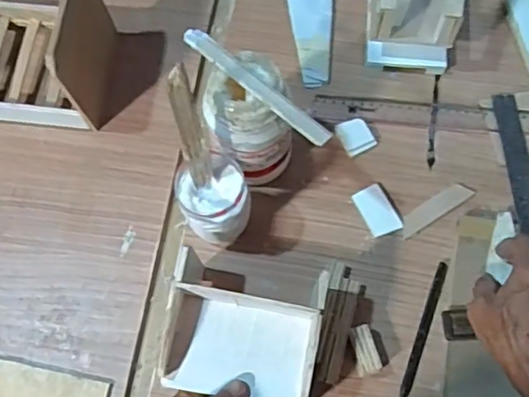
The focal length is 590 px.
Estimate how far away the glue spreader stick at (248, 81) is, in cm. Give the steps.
Opposite edges: (185, 31), (326, 142)
True size ~ 14.6 cm
Size in pixels = sqrt((326 - 185)**2 + (142 - 31)**2) = 179 px
Depth = focal length * true size / size in pixels = 590 * 14.6 / 179 = 48.1 cm
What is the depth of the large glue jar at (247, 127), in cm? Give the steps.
Opposite edges: (239, 52), (254, 186)
True size ~ 12.5 cm
Size in pixels = sqrt((254 - 239)**2 + (186 - 52)**2) = 135 px
Depth = focal length * true size / size in pixels = 590 * 12.5 / 135 = 54.6 cm
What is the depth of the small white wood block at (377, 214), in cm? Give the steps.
Opposite edges: (363, 188), (391, 234)
True size ~ 5.4 cm
Size in pixels = sqrt((391 - 363)**2 + (234 - 188)**2) = 54 px
Depth = focal length * true size / size in pixels = 590 * 5.4 / 54 = 59.0 cm
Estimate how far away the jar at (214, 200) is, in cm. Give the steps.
Opposite edges: (213, 153), (213, 244)
True size ~ 8.5 cm
Size in pixels = 244 - 153 = 91 px
Depth = focal length * true size / size in pixels = 590 * 8.5 / 91 = 55.1 cm
